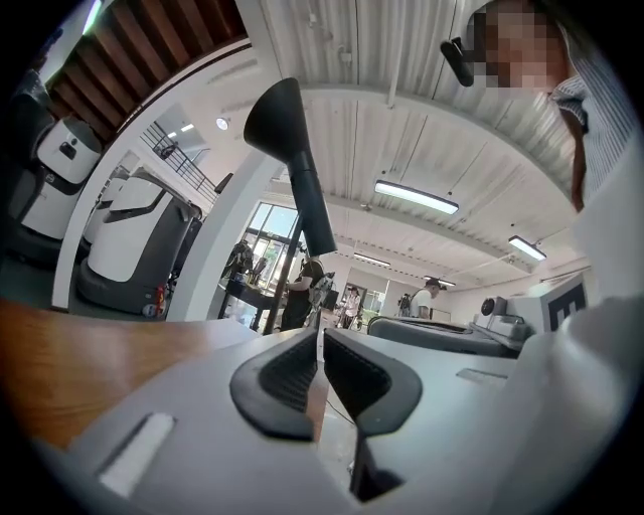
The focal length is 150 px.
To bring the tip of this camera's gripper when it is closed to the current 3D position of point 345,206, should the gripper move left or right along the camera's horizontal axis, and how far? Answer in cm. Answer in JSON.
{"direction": "right", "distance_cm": 44.0}

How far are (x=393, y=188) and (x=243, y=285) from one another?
84.22 inches

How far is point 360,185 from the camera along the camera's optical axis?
2.407 metres

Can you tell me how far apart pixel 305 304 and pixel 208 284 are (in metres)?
1.018

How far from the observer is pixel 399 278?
4.016 meters

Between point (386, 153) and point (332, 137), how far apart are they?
74.3 centimetres

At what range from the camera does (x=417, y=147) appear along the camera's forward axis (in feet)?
4.663

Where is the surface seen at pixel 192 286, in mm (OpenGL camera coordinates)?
(-945, -225, -902)

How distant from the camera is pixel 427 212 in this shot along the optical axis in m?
2.393

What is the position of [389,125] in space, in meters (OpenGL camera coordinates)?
(0.757, 1.461, -1.306)

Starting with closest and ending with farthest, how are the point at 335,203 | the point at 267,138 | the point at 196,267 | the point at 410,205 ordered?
1. the point at 267,138
2. the point at 196,267
3. the point at 410,205
4. the point at 335,203

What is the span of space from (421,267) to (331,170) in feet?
11.898

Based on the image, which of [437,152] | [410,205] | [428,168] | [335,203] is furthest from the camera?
[335,203]

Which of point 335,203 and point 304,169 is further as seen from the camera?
point 335,203

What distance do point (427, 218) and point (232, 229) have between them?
122.55 inches

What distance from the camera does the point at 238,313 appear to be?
1638mm

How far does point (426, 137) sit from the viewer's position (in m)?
1.253

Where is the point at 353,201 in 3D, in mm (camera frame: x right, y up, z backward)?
(611, 1048, -2825)

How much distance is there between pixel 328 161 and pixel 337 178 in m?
0.365

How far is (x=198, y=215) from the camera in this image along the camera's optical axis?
122.5 cm

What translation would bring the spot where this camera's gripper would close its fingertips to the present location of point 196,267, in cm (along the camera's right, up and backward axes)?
(-93.9, -3.3, -83.0)

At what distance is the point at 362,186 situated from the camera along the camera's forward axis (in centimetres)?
241.4

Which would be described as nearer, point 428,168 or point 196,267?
point 196,267

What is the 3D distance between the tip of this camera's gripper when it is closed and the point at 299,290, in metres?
1.588

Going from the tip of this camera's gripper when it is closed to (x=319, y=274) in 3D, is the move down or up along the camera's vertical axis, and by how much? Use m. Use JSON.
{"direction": "down", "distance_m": 0.148}

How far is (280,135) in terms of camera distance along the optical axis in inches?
7.50

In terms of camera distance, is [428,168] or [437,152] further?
[428,168]
